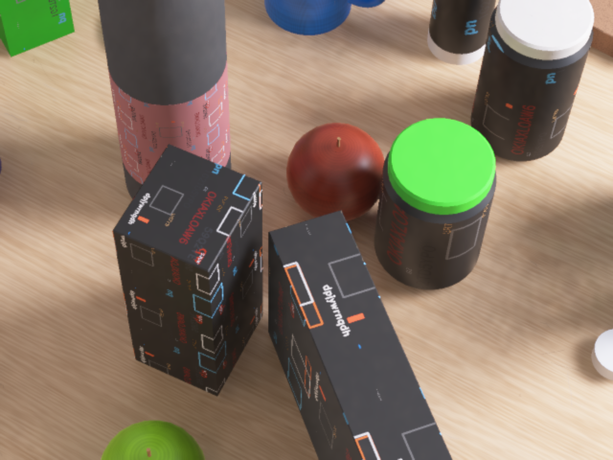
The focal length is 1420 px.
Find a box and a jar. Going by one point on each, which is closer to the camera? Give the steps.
Box: at (192, 267), depth ≈ 91.8 cm
Jar: at (531, 75), depth ≈ 108.9 cm
Depths: 91.8 < 108.9
Closer to the camera: box
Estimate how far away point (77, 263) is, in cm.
113.1
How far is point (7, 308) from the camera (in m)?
1.11
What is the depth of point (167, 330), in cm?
101.5
